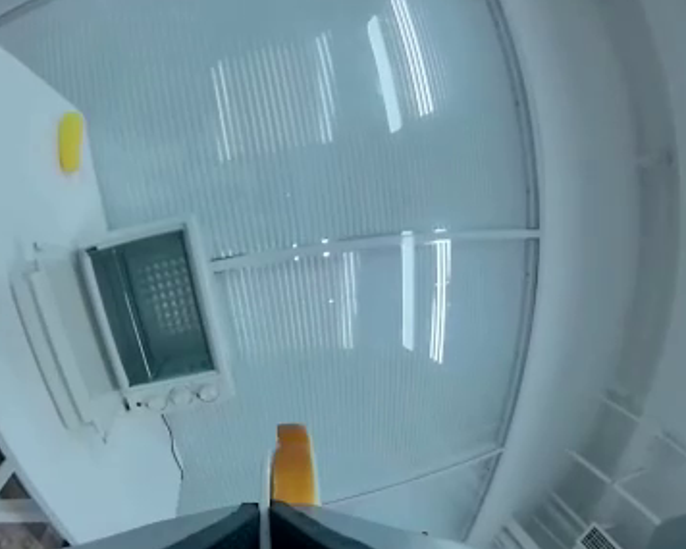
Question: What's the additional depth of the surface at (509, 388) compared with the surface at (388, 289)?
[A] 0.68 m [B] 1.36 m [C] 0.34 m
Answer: C

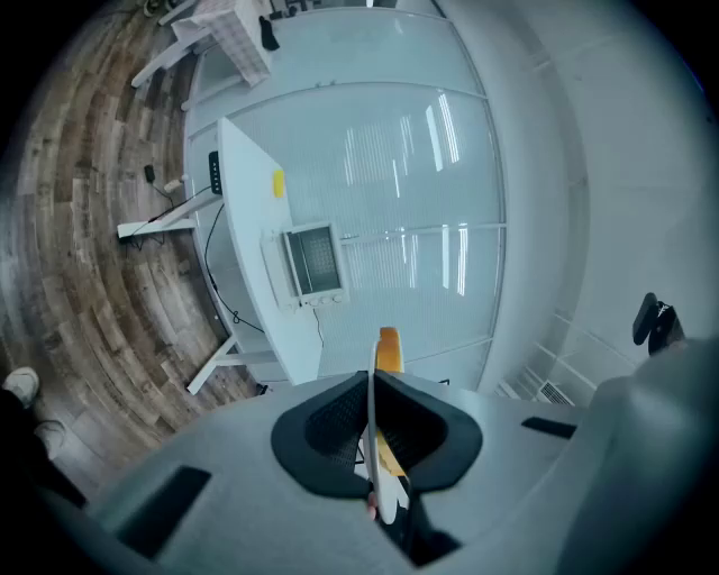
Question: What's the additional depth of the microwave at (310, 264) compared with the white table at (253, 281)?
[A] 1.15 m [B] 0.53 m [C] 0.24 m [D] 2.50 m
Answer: B

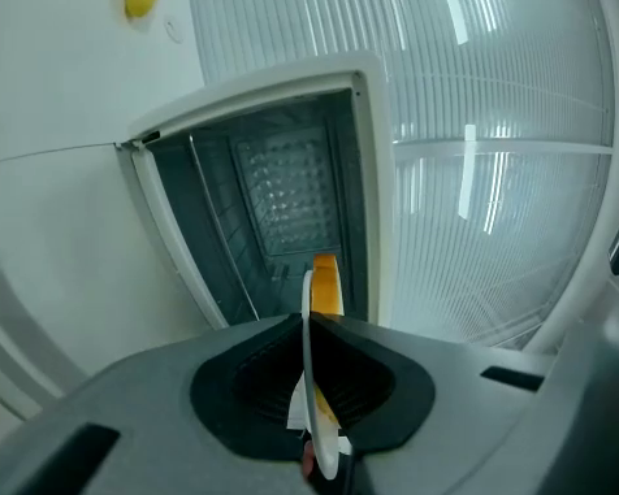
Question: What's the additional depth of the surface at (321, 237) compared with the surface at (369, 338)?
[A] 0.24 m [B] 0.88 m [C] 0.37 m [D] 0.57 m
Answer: C

